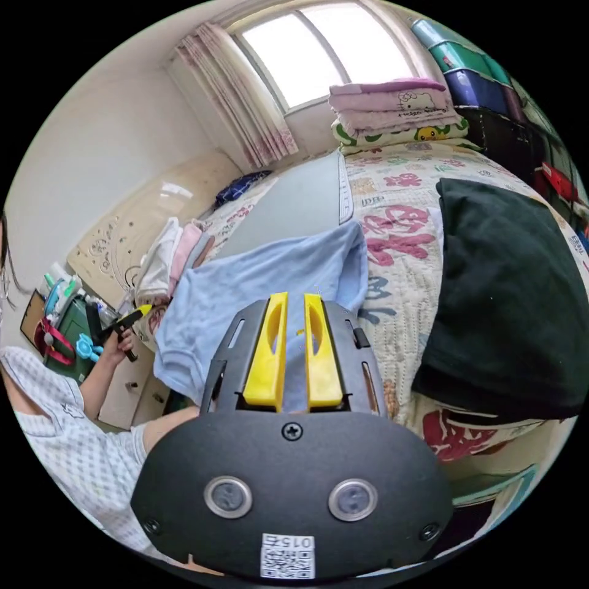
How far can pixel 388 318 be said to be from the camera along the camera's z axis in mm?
245

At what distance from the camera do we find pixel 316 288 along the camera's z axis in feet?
1.033

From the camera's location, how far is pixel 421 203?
366 mm

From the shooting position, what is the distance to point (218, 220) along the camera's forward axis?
3.626ft

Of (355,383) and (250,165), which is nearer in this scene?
(355,383)

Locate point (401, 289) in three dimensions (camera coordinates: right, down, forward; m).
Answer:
(0.186, -0.015, 0.265)

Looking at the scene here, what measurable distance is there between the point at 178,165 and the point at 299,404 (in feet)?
7.508

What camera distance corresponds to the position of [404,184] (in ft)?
1.511

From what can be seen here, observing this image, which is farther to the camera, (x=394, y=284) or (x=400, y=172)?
(x=400, y=172)

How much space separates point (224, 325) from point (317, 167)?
1.219 m

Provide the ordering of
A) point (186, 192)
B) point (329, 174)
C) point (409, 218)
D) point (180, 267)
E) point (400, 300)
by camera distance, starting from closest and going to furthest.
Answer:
1. point (400, 300)
2. point (409, 218)
3. point (180, 267)
4. point (329, 174)
5. point (186, 192)

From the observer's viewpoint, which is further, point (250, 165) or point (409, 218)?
point (250, 165)

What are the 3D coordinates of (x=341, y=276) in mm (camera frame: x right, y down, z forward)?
(90, -42, 317)

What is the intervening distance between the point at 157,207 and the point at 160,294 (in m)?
1.243

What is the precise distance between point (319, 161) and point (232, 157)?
1.391 meters

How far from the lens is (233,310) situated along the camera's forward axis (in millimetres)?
373

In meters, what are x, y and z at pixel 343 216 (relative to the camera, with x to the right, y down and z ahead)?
(0.143, -0.236, 0.452)

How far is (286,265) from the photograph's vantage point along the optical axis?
375 mm

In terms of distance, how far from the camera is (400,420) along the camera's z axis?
0.164 meters

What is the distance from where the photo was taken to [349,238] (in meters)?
0.324

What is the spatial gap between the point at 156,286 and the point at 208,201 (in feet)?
4.857

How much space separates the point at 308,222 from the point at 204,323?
39.6cm

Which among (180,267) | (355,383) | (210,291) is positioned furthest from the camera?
(180,267)
